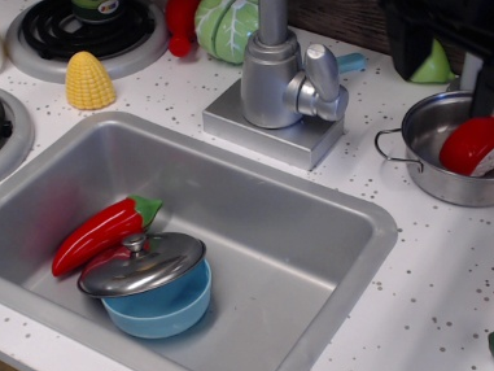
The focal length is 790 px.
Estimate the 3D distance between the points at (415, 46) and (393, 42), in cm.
1.7
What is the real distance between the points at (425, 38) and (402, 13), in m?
0.041
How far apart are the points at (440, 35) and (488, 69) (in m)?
0.038
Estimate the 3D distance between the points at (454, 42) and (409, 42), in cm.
2.9
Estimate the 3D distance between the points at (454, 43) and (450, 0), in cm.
3.6
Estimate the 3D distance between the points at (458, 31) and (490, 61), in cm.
2.8
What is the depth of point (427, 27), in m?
0.438
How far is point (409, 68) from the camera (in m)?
0.473
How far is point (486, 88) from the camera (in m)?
0.428
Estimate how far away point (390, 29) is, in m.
0.445
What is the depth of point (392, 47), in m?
0.457
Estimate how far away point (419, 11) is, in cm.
43.5
